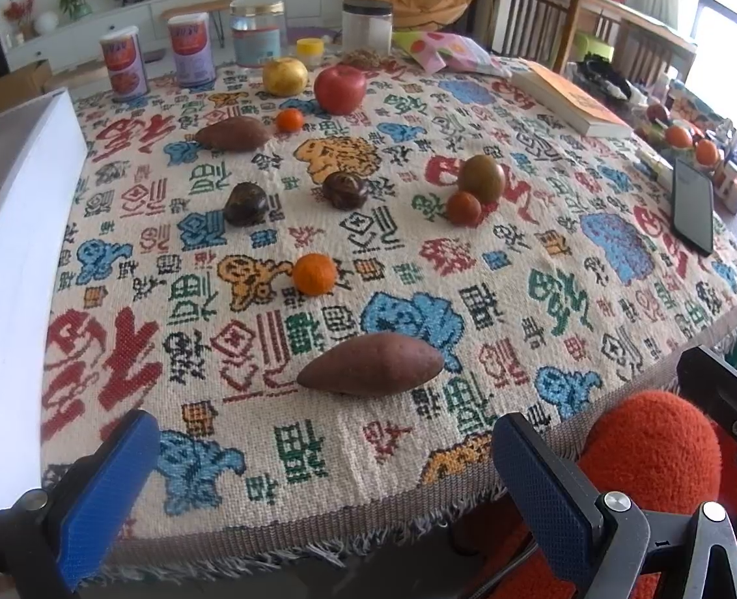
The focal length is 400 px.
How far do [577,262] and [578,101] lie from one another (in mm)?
390

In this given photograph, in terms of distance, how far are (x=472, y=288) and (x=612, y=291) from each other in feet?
0.495

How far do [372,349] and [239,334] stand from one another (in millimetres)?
101

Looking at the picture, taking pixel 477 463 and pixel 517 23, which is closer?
pixel 477 463

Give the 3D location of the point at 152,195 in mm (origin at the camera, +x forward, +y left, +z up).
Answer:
(359, 219, 108)

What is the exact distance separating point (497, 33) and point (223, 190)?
2529 millimetres

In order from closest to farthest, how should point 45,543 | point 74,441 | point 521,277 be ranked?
1. point 45,543
2. point 74,441
3. point 521,277

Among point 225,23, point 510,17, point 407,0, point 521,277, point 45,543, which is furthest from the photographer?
point 225,23

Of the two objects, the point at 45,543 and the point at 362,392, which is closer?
the point at 45,543

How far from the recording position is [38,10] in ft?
5.014

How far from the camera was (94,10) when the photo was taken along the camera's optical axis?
178.3 cm

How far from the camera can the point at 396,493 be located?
0.215 meters

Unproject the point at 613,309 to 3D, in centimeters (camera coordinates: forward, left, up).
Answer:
(31.8, -22.4, -0.9)

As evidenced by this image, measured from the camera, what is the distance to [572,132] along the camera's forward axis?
21.24 inches

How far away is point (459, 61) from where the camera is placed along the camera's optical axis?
604 millimetres

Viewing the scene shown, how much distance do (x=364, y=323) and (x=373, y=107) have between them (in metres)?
0.353

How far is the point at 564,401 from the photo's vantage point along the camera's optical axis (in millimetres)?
261

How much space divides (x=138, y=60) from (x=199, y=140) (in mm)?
265

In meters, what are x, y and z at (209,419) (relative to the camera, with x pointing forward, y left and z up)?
(0.230, 0.098, -0.076)

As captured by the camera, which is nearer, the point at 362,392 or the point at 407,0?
the point at 362,392

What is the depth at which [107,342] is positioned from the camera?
0.252 meters

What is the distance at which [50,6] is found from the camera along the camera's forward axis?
1.565 metres

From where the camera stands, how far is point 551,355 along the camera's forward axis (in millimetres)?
284
